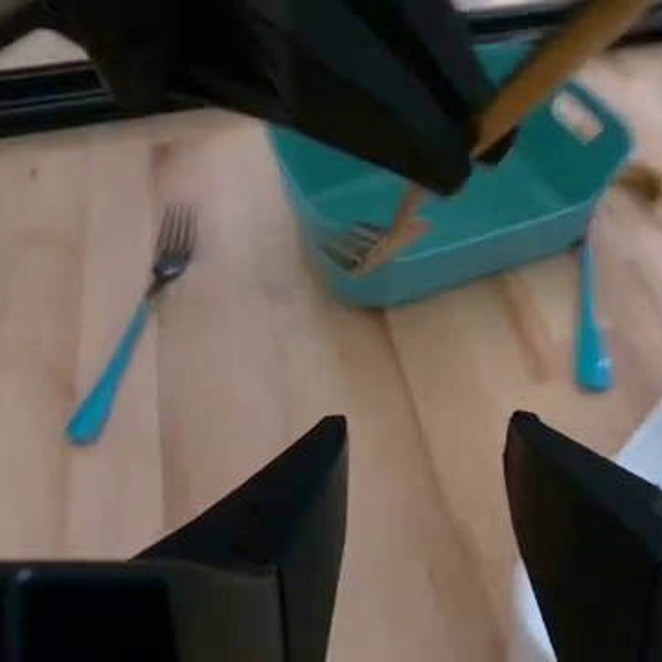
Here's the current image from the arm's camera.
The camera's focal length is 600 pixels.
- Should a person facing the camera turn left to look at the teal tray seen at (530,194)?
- Yes.
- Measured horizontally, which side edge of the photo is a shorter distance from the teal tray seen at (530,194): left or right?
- Right.
